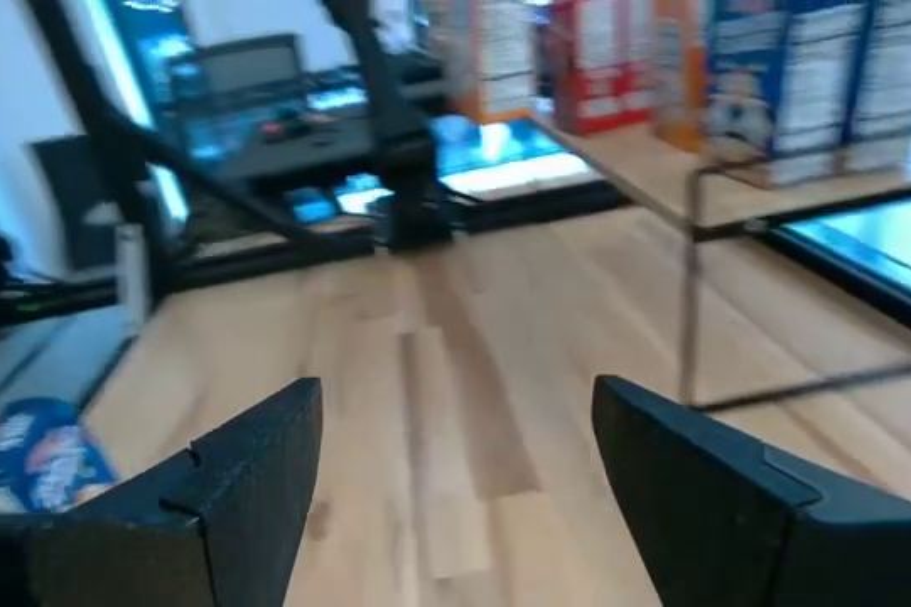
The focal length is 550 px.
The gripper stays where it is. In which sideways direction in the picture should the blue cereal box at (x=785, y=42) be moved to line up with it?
left
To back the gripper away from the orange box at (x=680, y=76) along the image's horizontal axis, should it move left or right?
left
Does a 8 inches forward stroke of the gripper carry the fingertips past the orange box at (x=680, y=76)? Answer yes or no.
no
